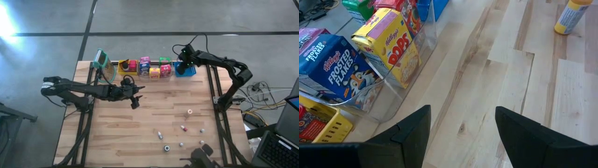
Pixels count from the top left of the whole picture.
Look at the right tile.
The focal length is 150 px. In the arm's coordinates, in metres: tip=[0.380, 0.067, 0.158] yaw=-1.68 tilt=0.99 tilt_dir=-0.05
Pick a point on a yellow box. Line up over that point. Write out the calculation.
Yellow box: at (395, 46)
Going straight down, the gripper lands at: (465, 156)
Error right in the picture ≈ -0.102 m
Error up in the picture ≈ 0.141 m
Picture right, in the arm's axes = (cos(yaw), sin(yaw)) = (cos(-1.68), sin(-1.68)) = (-0.109, -0.994)
Picture up, in the arm's axes = (-sin(yaw), cos(yaw)) = (0.994, -0.109)
Move = error right · picture right + error up · picture up = -0.102 · (-0.109, -0.994) + 0.141 · (0.994, -0.109) = (0.151, 0.086) m
Target = tip + move = (0.380, 0.067) + (0.151, 0.086) = (0.531, 0.153) m
Distance to move = √(0.151² + 0.086²) = 0.174 m
Lined up before the move (within 0.02 m)? 0.174 ≥ 0.02, so no
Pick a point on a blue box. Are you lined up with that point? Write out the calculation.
Blue box: at (338, 76)
Going straight down, the gripper lands at: (465, 156)
Error right in the picture ≈ -0.177 m
Error up in the picture ≈ 0.088 m
Picture right, in the arm's axes = (cos(yaw), sin(yaw)) = (cos(-1.68), sin(-1.68)) = (-0.109, -0.994)
Picture up, in the arm's axes = (-sin(yaw), cos(yaw)) = (0.994, -0.109)
Move = error right · picture right + error up · picture up = -0.177 · (-0.109, -0.994) + 0.088 · (0.994, -0.109) = (0.107, 0.166) m
Target = tip + move = (0.380, 0.067) + (0.107, 0.166) = (0.487, 0.233) m
Distance to move = √(0.107² + 0.166²) = 0.197 m
Lined up (within 0.02 m)? 0.197 ≥ 0.02, so no
